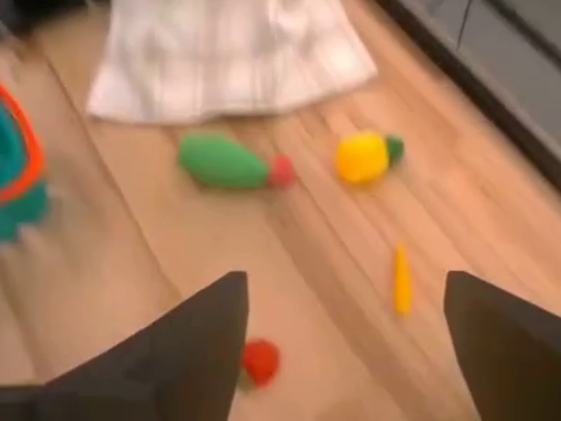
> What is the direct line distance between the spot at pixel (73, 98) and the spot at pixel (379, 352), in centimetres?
Roughly 44.0 cm.
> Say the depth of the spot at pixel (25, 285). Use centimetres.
Roughly 45.5 cm.
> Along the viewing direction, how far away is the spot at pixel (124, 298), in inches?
Roughly 17.5 in.
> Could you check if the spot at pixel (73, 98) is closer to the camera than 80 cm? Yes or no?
Yes.
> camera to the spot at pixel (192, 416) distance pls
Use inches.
Roughly 2.7 in.
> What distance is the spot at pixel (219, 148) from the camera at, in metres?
Roughly 0.460 m.
